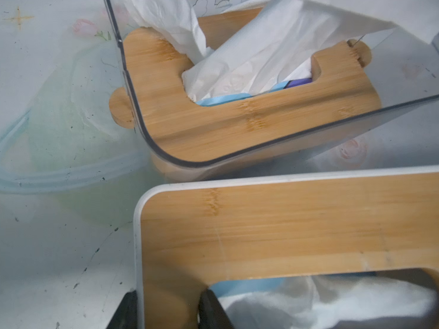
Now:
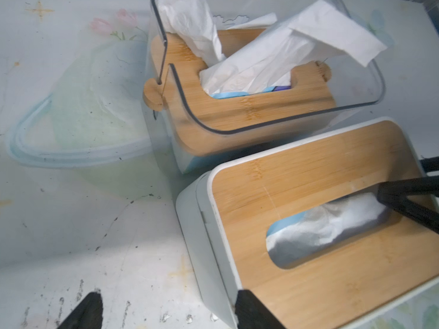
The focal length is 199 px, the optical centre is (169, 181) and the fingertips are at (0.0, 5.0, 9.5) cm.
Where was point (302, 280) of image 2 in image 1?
out of view
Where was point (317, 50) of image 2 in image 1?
[347, 25]
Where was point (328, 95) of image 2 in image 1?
[368, 85]
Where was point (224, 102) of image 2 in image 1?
[217, 109]
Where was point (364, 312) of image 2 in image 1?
out of view
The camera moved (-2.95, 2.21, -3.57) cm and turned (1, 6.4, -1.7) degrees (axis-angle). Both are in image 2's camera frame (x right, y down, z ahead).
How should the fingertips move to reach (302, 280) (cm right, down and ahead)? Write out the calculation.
Match in image 1: out of view, so can't triangulate
Depth ~ 13.7 cm
Right of the camera ~ 9.2 cm
Down from the camera ~ 6.4 cm
Offset = (right, down, depth) - fingertips = (9.2, 6.4, 13.7) - (0.0, 5.0, 9.5) = (9.2, 1.4, 4.2) cm
Is that point where the fingertips would close? no
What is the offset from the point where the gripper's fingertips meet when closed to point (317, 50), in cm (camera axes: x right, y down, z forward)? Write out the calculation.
Match in image 1: (347, 25)
Lens distortion: small
With the camera's turn undone = (347, 25) rotated by (-1, -6.4, 1.7) degrees = (313, 48)
Parallax in x = 313 - 317 = -4 px, too small to triangulate
Depth ~ 14.2 cm
Right of the camera ~ 10.6 cm
Down from the camera ~ -8.8 cm
Offset = (right, down, depth) - fingertips = (10.6, -8.8, 14.2) - (0.0, 5.0, 9.5) = (10.6, -13.8, 4.7) cm
Is that point where the fingertips would close? no
